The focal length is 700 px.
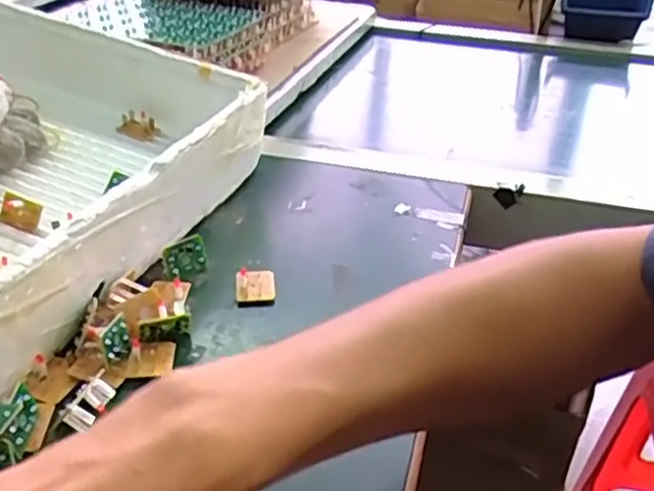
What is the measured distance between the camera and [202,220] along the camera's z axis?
1.717ft

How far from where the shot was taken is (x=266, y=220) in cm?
54.9

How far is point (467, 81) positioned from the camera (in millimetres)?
1040

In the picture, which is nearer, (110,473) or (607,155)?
(110,473)

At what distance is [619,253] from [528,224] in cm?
27.5

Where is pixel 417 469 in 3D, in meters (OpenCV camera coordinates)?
(0.044, 0.108, 0.340)

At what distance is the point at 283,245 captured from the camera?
20.99 inches

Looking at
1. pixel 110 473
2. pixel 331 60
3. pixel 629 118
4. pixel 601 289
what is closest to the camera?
pixel 110 473

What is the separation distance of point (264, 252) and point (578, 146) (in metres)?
0.91

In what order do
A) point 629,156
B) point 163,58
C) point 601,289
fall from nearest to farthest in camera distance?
point 601,289, point 163,58, point 629,156

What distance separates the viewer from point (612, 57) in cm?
94.7

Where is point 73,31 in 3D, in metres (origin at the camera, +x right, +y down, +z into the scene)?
(-0.209, -0.176, 0.585)

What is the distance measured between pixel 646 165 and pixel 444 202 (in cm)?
92.6

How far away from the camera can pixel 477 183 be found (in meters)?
0.59

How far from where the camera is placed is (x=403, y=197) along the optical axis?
0.56 m

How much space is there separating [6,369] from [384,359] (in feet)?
0.69

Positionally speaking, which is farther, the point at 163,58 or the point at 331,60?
the point at 331,60

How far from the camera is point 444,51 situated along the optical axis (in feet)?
3.24

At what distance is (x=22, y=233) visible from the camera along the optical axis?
1.499 feet

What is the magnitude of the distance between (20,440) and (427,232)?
0.995 feet

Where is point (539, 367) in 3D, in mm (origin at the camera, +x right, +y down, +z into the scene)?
(92, 53, 304)

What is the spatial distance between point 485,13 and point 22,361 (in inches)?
104.01

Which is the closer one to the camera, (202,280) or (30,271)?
(30,271)
